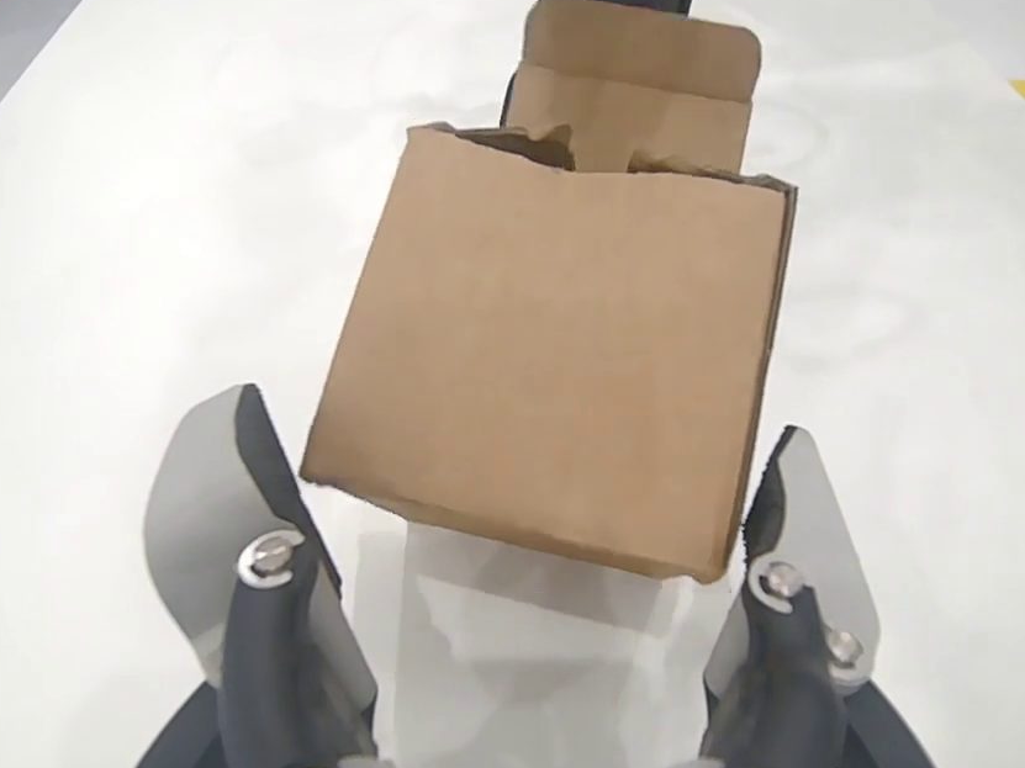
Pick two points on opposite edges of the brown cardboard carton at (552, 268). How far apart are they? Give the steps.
Physical size ≈ 8.4 cm
Edges: (377, 228), (774, 320)
Size in pixels = √((774 - 377)² + (320 - 228)²) = 408 px
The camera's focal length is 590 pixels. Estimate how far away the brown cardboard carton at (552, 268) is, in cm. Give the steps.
Distance from the camera = focal length · physical size / size in pixels = 590 · 8.4 / 408 = 12.1 cm
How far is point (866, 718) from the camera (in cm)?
8.0
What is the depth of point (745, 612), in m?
0.086
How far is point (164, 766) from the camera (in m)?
0.075
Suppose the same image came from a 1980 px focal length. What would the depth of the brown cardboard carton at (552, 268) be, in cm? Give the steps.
Distance from the camera = focal length · physical size / size in pixels = 1980 · 8.4 / 408 = 40.8 cm
